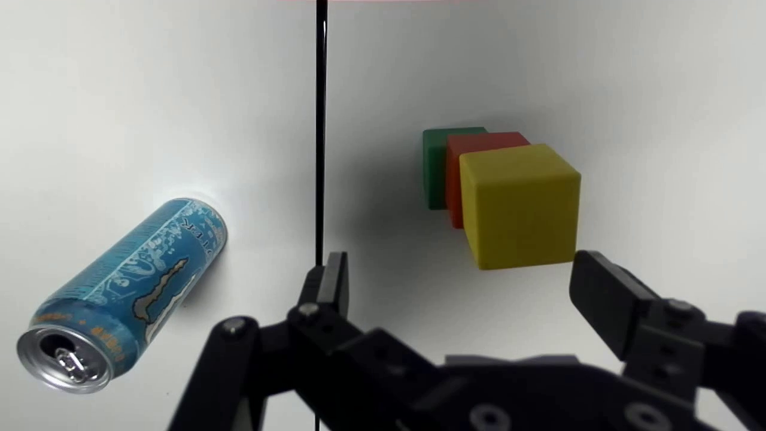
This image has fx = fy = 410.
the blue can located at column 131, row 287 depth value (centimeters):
26
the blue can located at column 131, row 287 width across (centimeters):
6
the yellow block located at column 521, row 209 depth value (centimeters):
20
